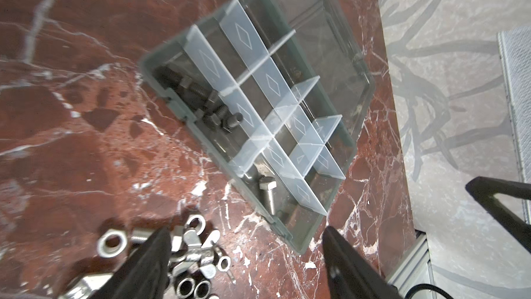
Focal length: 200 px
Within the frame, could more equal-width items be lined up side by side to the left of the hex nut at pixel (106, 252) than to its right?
no
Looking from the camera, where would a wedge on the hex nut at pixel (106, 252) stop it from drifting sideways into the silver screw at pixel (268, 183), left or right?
right
